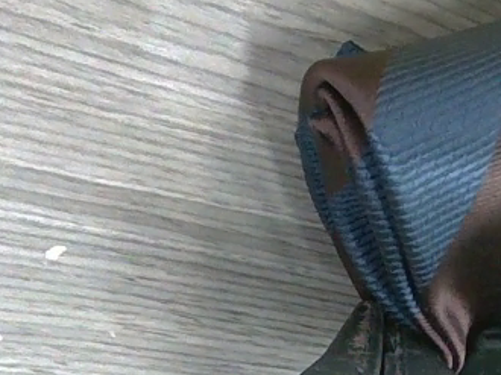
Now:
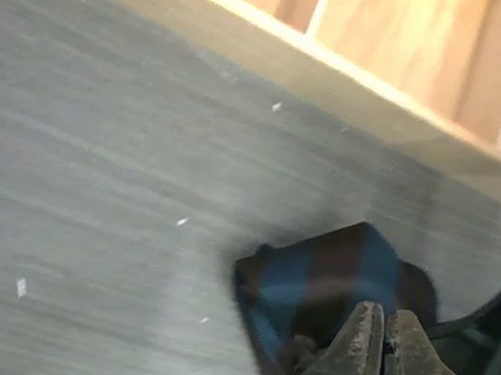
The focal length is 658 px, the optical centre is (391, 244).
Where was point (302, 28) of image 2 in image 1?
out of view
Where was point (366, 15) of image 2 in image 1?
out of view
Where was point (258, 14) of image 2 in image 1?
out of view
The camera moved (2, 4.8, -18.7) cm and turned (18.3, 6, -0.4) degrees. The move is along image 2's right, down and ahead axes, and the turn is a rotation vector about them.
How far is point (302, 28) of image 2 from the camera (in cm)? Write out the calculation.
In image 1: out of view, so can't triangulate
Depth: about 28.4 cm
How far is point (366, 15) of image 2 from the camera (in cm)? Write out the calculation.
In image 1: out of view, so can't triangulate
Depth: about 34.1 cm
